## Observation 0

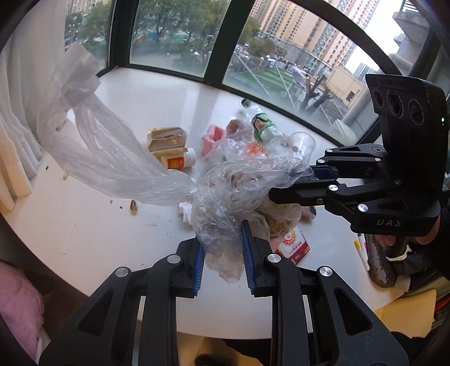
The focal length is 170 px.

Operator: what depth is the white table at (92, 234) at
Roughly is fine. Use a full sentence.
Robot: From where the picture was taken, the white table at (92, 234) is about 23 cm away.
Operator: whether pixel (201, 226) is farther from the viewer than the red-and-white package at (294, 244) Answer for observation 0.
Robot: No.
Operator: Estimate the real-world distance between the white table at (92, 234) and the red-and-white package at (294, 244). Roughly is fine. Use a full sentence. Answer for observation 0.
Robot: Taking depth into account, the white table at (92, 234) and the red-and-white package at (294, 244) are 40 cm apart.
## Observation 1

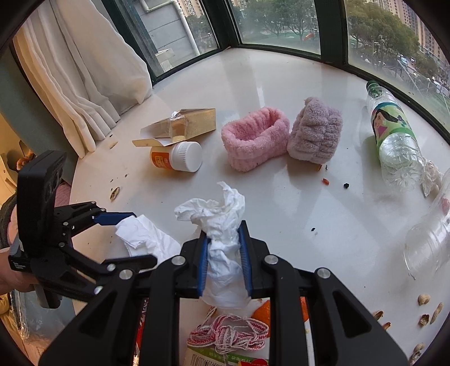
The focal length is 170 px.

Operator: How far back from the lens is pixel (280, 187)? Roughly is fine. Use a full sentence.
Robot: Pixel (280, 187) has a depth from the camera of 19 cm.
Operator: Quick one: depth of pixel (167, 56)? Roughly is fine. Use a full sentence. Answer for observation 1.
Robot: As far as I can tell, pixel (167, 56) is 54 cm from the camera.
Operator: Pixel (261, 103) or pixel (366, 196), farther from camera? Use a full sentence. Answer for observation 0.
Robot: Of the two, pixel (261, 103) and pixel (366, 196), the farther is pixel (261, 103).
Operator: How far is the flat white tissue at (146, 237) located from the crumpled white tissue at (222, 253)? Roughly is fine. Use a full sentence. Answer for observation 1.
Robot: The real-world distance between the flat white tissue at (146, 237) and the crumpled white tissue at (222, 253) is approximately 12 cm.
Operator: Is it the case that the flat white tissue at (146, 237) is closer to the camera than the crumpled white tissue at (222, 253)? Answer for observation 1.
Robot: No.
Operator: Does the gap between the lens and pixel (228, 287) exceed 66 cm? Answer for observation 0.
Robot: No.
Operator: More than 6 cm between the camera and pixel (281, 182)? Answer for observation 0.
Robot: Yes.
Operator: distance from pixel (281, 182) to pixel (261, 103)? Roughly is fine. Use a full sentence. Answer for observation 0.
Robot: The estimated distance from pixel (261, 103) to pixel (281, 182) is 67 cm.
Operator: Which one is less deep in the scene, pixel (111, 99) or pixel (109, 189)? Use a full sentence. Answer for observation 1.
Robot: Checking pixel (111, 99) against pixel (109, 189), the one with less depth is pixel (109, 189).
